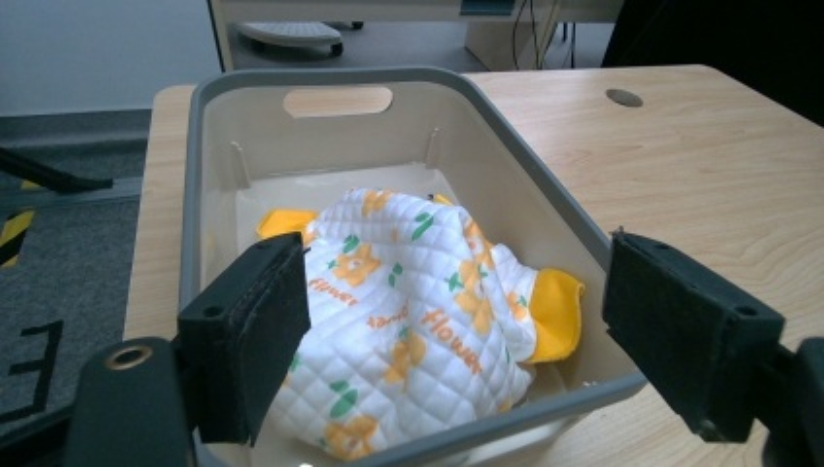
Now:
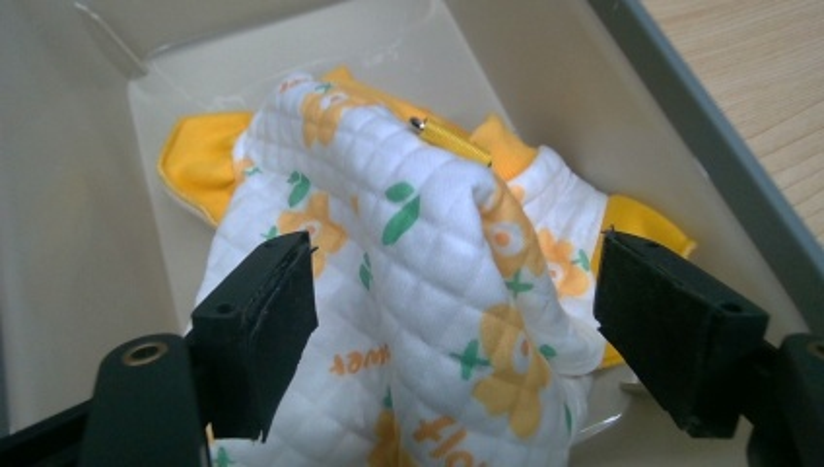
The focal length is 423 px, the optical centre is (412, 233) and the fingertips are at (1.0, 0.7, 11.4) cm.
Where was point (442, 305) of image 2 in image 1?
[442, 257]
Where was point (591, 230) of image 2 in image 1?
[528, 287]
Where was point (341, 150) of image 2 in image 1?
[389, 209]
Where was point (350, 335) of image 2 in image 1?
[379, 310]
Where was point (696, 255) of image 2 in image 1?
[588, 298]
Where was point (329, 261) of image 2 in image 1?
[367, 278]
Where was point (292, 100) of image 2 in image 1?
[357, 194]
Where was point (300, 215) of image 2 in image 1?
[350, 257]
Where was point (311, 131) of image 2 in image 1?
[369, 206]
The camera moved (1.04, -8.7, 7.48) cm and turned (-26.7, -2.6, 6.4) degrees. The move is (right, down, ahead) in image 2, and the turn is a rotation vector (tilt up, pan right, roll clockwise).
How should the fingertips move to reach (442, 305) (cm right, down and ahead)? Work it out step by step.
Match in image 1: (442, 257)
Lens distortion: small
With the camera's turn undone = (442, 257) rotated by (26.7, 2.6, -6.4) degrees = (456, 44)
Shift in y = 44 - 305 = -261 px
Pixels from centre = 44 - 233 = -189 px
Depth = (focal length × move down - pixels from centre × move ahead) / shift = (423 × (-8.7) - (-189) × 7.48) / (-261) = (-3680.1 - (-1413.72)) / (-261) = -2266.38 / (-261) = 8.7 cm
Right of the camera = (x - centre x) × depth / focal length = (442 - 412) × 8.7 / 423 = 0.6 cm
Down from the camera = (y - centre y) × depth / focal length = (305 - 233) × 8.7 / 423 = 1.5 cm
Offset = (right, down, depth) - fingertips = (0.6, 1.5, 8.7) - (1.0, 0.7, 11.4) = (-0.4, 0.8, -2.7) cm
Between the fingers? maybe
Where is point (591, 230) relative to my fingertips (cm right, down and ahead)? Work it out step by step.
Match in image 1: (528, 287)
Lens distortion: small
With the camera's turn undone = (528, 287) rotated by (26.7, 2.6, -6.4) degrees = (551, 67)
Shift in y = 67 - 230 = -163 px
Pixels from centre = 67 - 233 = -166 px
Depth = (focal length × move down - pixels from centre × move ahead) / shift = (423 × (-8.7) - (-166) × 7.48) / (-163) = (-3680.1 - (-1241.68)) / (-163) = -2438.42 / (-163) = 15.0 cm
Right of the camera = (x - centre x) × depth / focal length = (591 - 412) × 15.0 / 423 = 6.3 cm
Down from the camera = (y - centre y) × depth / focal length = (230 - 233) × 15.0 / 423 = -0.1 cm
Offset = (right, down, depth) - fingertips = (6.3, -0.1, 15.0) - (1.0, 0.7, 11.4) = (5.3, -0.8, 3.6) cm
Between the fingers? no
